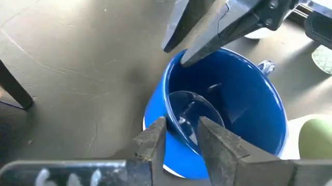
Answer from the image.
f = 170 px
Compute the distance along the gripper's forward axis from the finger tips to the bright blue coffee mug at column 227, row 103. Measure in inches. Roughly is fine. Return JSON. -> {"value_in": 2}
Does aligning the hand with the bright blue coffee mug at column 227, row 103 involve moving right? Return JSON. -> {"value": true}
